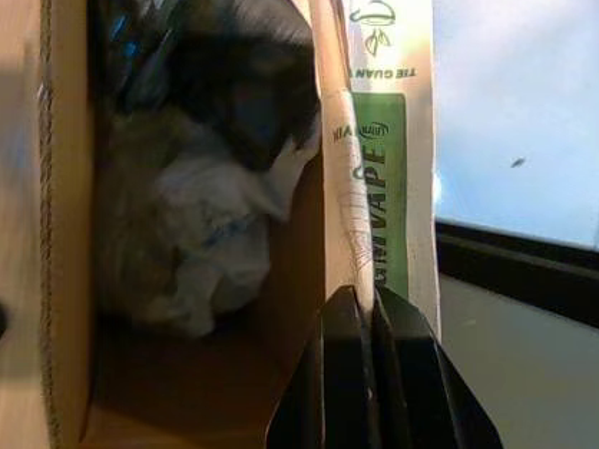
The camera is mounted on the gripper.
The distance from the camera to the surface at (430, 122) is thirteen centimetres.
The direct distance between the surface at (394, 316) and the white paper packet near (373, 136) works out to five centimetres.
Of the white paper packet near (373, 136) and the surface at (357, 141), the more remote from the camera is the white paper packet near (373, 136).
Going straight from the surface at (550, 162) to the surface at (357, 141) covers seventy-nine centimetres.
